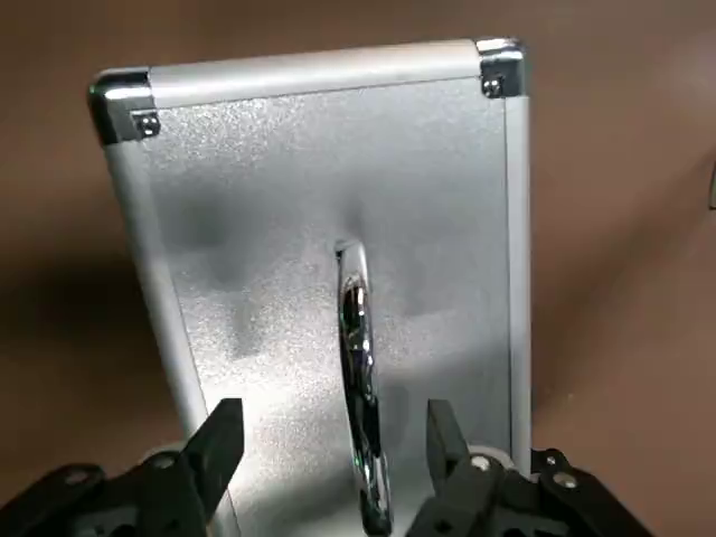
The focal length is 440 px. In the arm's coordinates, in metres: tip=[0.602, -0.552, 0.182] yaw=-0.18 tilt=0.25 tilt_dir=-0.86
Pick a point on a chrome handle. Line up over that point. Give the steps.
Chrome handle: at (354, 290)
Spot straight below the gripper: (329, 381)
Offset right in the image ≈ 0.008 m
Offset up in the image ≈ 0.045 m
Image right, in the arm's axes = (cos(yaw), sin(yaw)) = (cos(-0.18), sin(-0.18)) = (0.984, -0.179)
Image up, in the arm's axes = (-sin(yaw), cos(yaw)) = (0.179, 0.984)
Move = offset right × image right + offset up × image up = 0.008 × (0.984, -0.179) + 0.045 × (0.179, 0.984) = (0.016, 0.043) m
Goal = tip + move = (0.602, -0.552) + (0.016, 0.043) = (0.618, -0.509) m
Distance to move = √(0.016² + 0.043²) = 0.046 m
Lined up before the move (within 0.02 m)? 0.046 ≥ 0.02, so no
